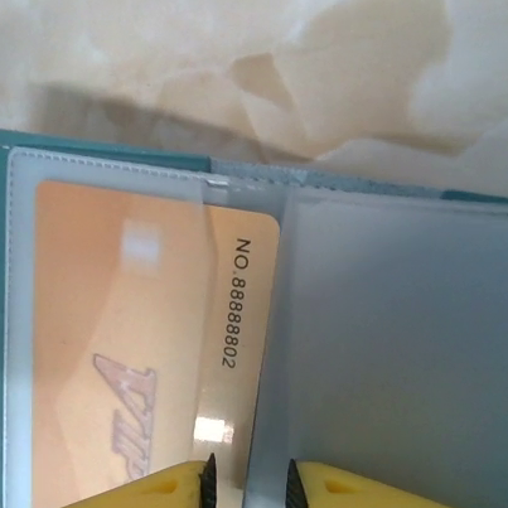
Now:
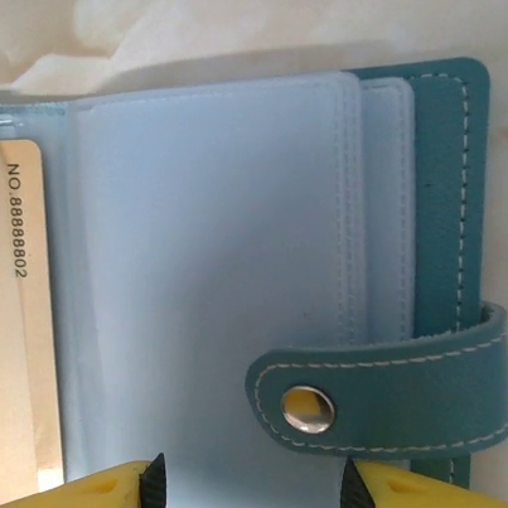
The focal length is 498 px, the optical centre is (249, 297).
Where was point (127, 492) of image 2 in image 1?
on the gripper
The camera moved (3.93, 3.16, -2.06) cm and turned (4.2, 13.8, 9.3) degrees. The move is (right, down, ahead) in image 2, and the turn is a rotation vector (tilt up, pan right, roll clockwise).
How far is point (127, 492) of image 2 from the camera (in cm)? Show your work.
In image 1: it moves with the camera, so can't triangulate
Depth ≈ 7.6 cm
